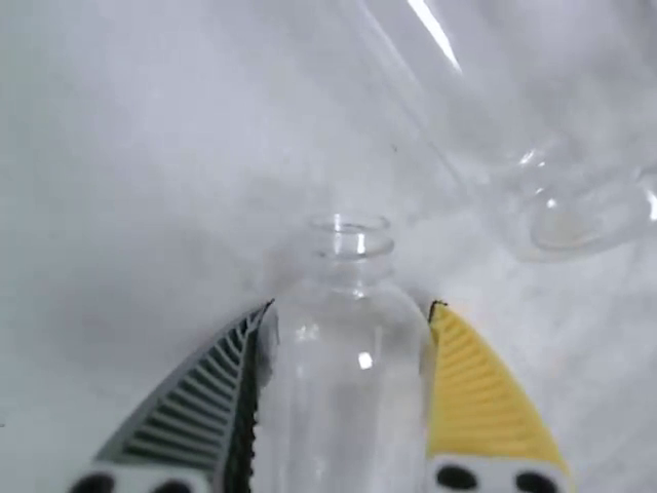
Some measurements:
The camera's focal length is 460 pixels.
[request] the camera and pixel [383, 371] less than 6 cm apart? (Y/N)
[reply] N
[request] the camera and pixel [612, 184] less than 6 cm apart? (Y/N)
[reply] N
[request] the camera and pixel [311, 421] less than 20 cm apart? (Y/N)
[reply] Y
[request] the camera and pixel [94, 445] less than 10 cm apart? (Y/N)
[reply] N
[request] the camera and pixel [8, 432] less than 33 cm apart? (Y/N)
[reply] Y
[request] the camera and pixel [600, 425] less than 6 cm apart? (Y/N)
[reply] N
